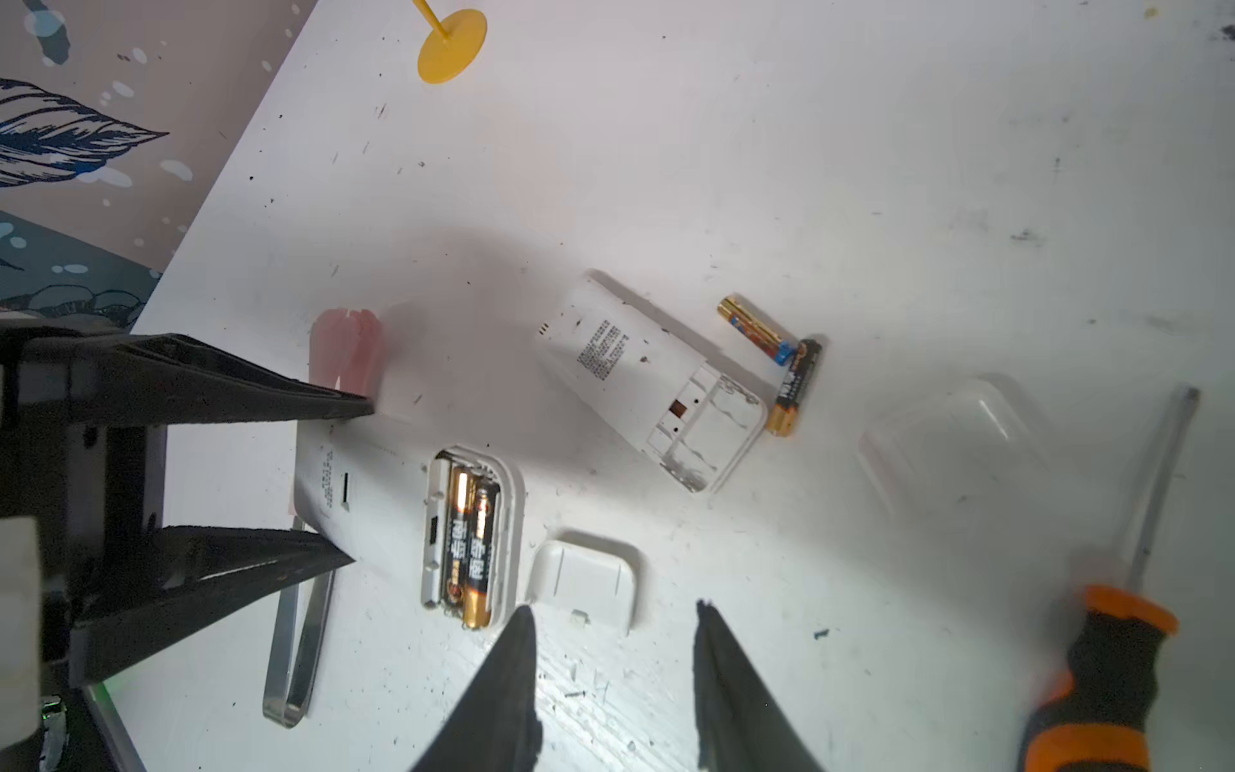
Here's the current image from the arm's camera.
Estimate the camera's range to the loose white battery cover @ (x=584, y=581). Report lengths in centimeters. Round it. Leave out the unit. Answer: 21
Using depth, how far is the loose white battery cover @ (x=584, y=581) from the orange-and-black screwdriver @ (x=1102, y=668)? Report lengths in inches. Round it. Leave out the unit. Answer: 7
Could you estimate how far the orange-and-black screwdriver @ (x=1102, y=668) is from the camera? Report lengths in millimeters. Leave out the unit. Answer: 134
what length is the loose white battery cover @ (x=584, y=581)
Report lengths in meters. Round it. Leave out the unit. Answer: 0.06
